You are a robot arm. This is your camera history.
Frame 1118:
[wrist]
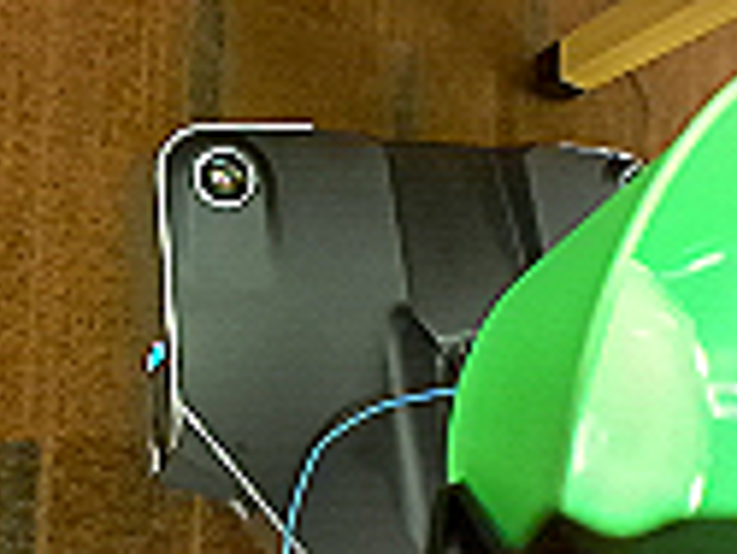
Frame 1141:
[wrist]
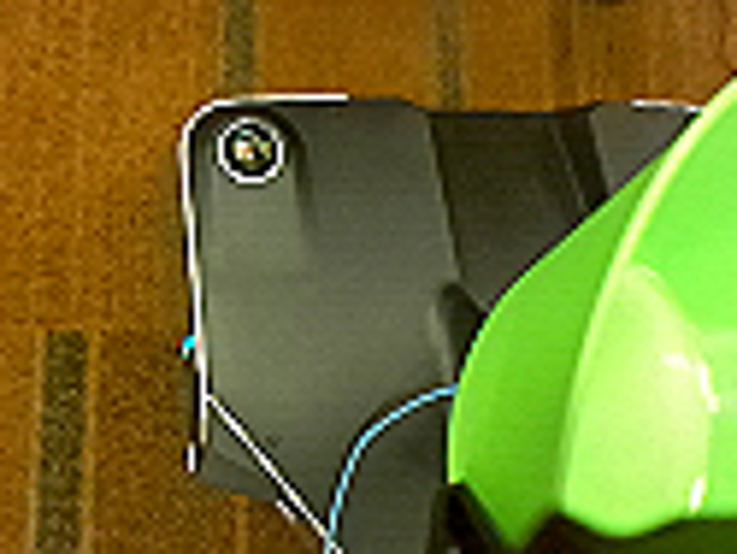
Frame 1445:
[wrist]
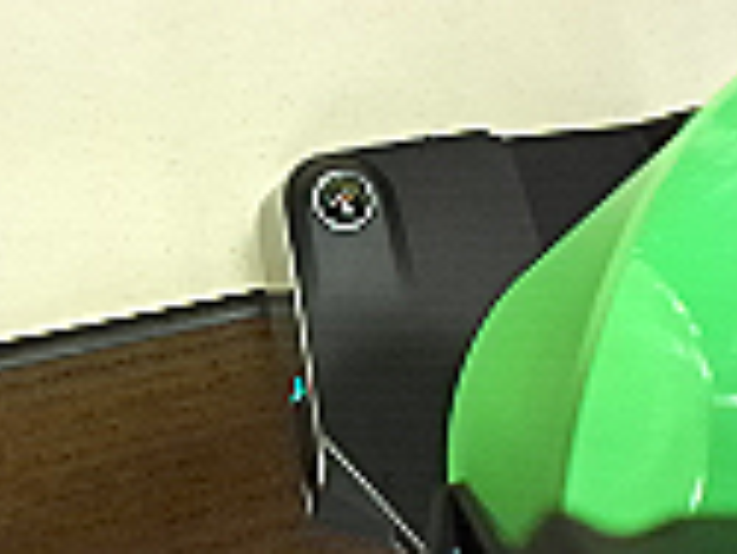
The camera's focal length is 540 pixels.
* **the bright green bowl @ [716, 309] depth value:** 6.9 in
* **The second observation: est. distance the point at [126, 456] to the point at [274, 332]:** 14.4 in
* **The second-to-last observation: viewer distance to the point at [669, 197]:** 6.1 in
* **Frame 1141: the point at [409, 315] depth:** 18.4 in
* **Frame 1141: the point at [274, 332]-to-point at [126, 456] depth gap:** 9.1 in
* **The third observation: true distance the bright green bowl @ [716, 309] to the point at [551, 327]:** 3.6 in
